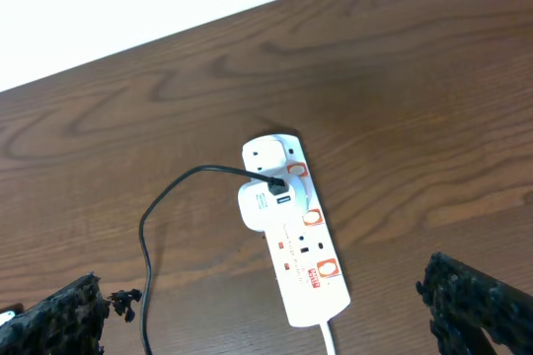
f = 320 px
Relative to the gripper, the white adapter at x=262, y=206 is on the right.
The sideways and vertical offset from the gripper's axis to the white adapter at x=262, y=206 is 0.010 m right and 0.090 m down.
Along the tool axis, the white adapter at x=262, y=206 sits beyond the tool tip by 0.208 m.
